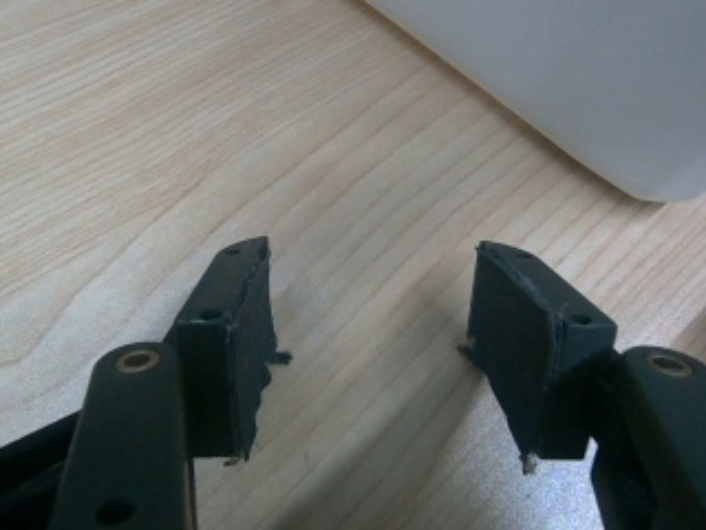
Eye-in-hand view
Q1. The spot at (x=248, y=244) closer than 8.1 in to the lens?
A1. Yes.

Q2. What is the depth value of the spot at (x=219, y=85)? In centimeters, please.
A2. 13.9 cm.

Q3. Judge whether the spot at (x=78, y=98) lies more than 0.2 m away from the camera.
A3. No.

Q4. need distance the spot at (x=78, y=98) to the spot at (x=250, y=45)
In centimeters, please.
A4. 5.3 cm.

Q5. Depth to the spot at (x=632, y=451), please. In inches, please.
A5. 2.5 in.

